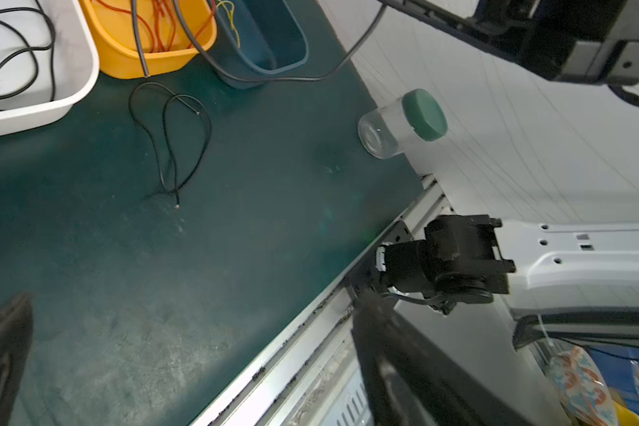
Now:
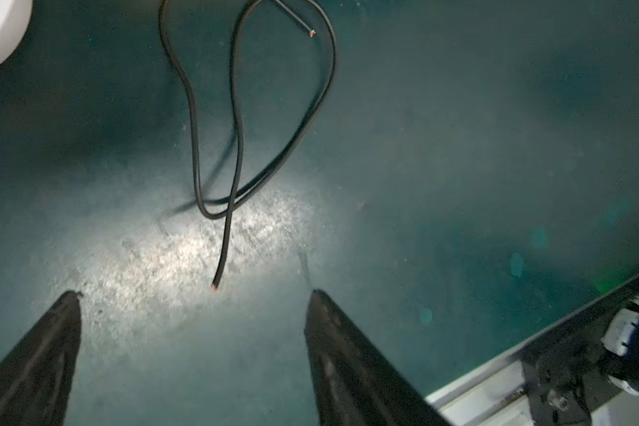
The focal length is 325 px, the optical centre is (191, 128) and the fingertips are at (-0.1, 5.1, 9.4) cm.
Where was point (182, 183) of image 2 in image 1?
[149, 182]
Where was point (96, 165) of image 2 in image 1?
[103, 172]
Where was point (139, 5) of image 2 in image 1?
[118, 99]
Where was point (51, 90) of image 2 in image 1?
[79, 135]
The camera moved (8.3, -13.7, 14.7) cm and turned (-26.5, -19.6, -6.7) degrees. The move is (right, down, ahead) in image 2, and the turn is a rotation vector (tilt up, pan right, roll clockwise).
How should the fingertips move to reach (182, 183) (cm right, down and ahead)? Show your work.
Same point in image 1: (149, 182)
Lens distortion: small
Without the rotation = (149, 182) rotated by (26.5, 19.6, 6.7) degrees = (267, 28)
Shift in y = 28 − 183 = -155 px
Pixels from centre = 28 − 128 = -100 px
Depth = (focal length × move down − pixels from centre × move ahead) ÷ shift = (325 × (-13.7) − (-100) × 14.7) ÷ (-155) = (-4452.5 − (-1470)) ÷ (-155) = -2982.5 ÷ (-155) = 19.2 cm
Right of the camera ≈ -0.5 cm
Down from the camera ≈ 3.0 cm
From the fingertips = (right, down, depth) − fingertips = (-0.5, 3.0, 19.2) − (-0.1, 5.1, 9.4) = (-0.4, -2.1, 9.8) cm
Would the fingertips close on that exact spot? no
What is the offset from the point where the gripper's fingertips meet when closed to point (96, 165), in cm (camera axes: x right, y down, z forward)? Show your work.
Same point in image 1: (103, 172)
Lens distortion: small
Without the rotation = (103, 172) rotated by (26.5, 19.6, 6.7) degrees = (221, 13)
Shift in y = 13 − 165 = -152 px
Pixels from centre = 13 − 128 = -115 px
Depth = (focal length × move down − pixels from centre × move ahead) ÷ shift = (325 × (-13.7) − (-115) × 14.7) ÷ (-152) = (-4452.5 − (-1690.5)) ÷ (-152) = -2762 ÷ (-152) = 18.2 cm
Right of the camera ≈ -5.3 cm
Down from the camera ≈ 1.9 cm
From the fingertips = (right, down, depth) − fingertips = (-5.3, 1.9, 18.2) − (-0.1, 5.1, 9.4) = (-5.2, -3.2, 8.8) cm
Would the fingertips close on that exact spot? no
